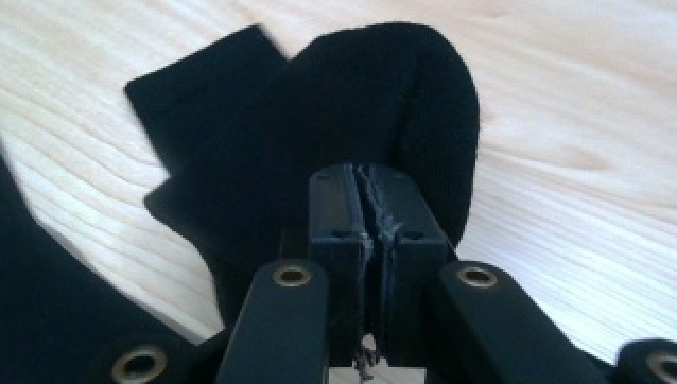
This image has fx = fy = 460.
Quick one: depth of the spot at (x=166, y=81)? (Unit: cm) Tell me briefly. The camera is 20.5 cm from the spot at (x=166, y=81).
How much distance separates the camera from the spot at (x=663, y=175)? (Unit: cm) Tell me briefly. 19.4 cm or so.
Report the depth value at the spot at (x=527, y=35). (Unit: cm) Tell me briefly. Looks like 22.8 cm.
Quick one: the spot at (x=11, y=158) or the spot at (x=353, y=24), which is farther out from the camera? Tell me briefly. The spot at (x=353, y=24) is further.
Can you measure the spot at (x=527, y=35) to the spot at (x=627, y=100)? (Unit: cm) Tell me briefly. I'd say 5.4 cm.
